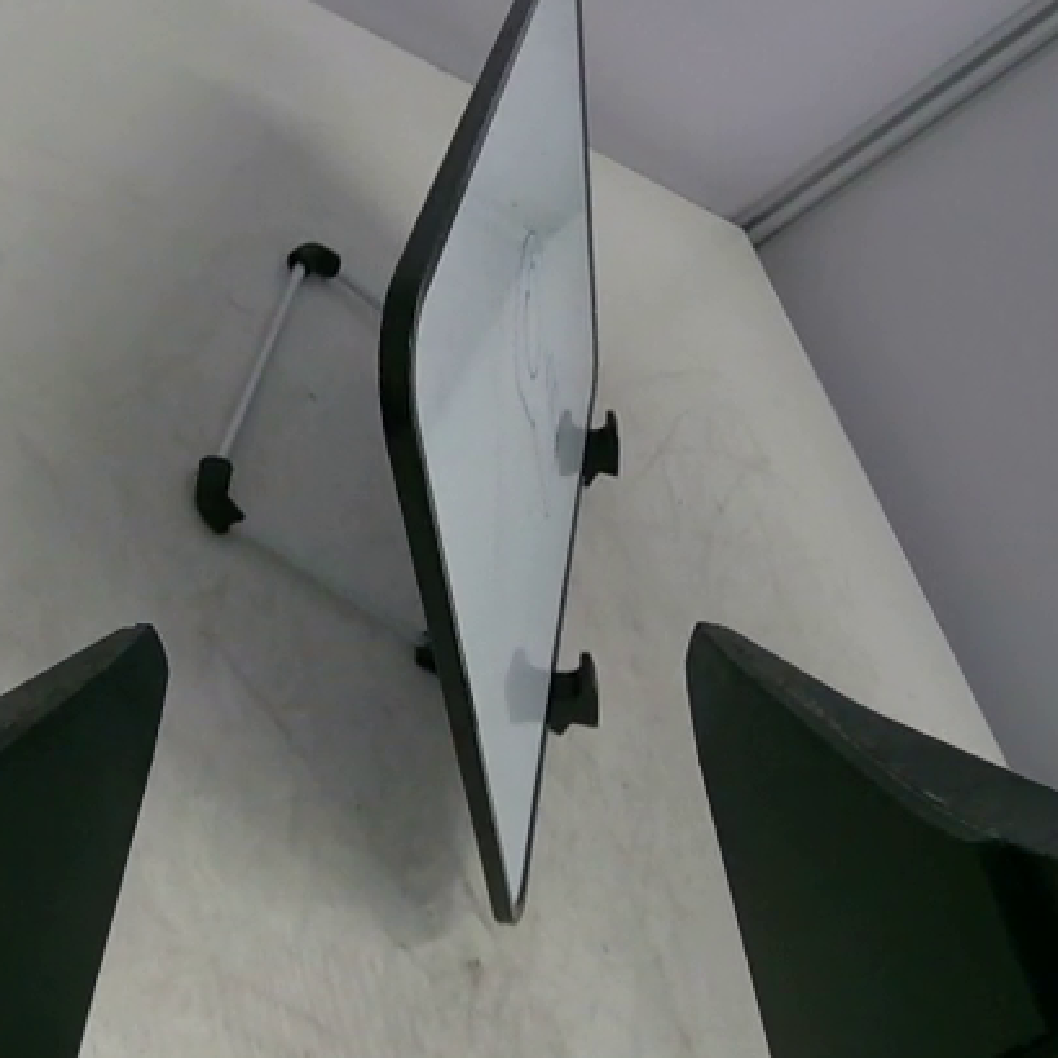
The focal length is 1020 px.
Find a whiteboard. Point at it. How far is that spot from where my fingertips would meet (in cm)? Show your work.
Where the fingertips would meet: pixel (422, 650), depth ≈ 14.9 cm
Whiteboard: pixel (487, 324), depth ≈ 23.6 cm
Forward = object depth − fingertip depth = 23.6 − 14.9 = 8.7 cm
Right of the fingertips ≈ 1.4 cm
Down from the fingertips ≈ -6.6 cm
Straight-line distance = √(forward² + right² + down²) = √(8.7² + 1.4² + (-6.6)²) = 11.0 cm
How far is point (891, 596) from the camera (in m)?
0.737
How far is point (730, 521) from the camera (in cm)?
60.2
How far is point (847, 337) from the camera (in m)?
0.893
